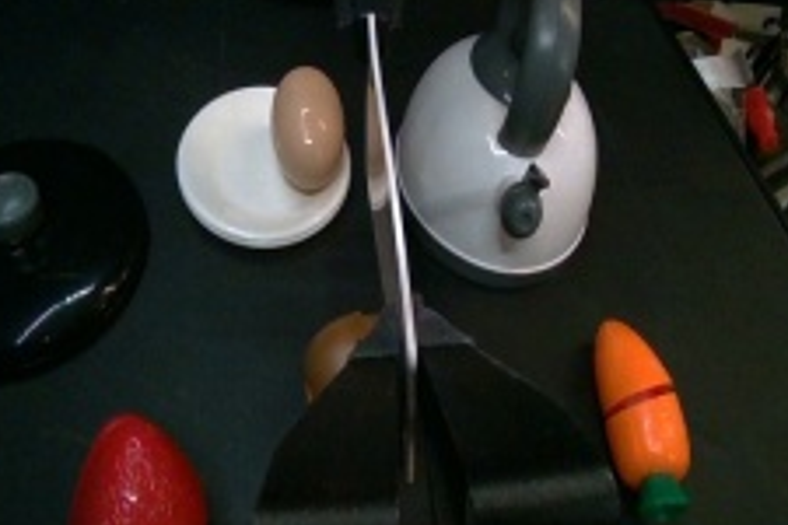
Input: Would the round black lid have to shift right in the image to move horizontally toward the white kettle?
A: yes
B: no
Output: A: yes
Input: The red strawberry at <141, 509> would linger in the frame longest under a pan in which direction, right or left?
A: right
B: left
Output: B: left
Input: Would nudging the brown egg at <309, 124> rightward in the camera's view give it more room from the round black lid?
A: yes
B: no
Output: A: yes
Input: From the camera's view, is it untrue that the red strawberry at <141, 509> is not to the left of the brown egg at <309, 124>?
A: no
B: yes
Output: B: yes
Input: Would a depth camera at this viewpoint give the red strawberry at <141, 509> a lesser depth reading than the brown egg at <309, 124>?
A: no
B: yes
Output: B: yes
Input: Trimming the image upward from its lower edge, which of the white kettle or the red strawberry at <141, 509> is the first to be trimmed off?
A: the red strawberry
B: the white kettle
Output: A: the red strawberry
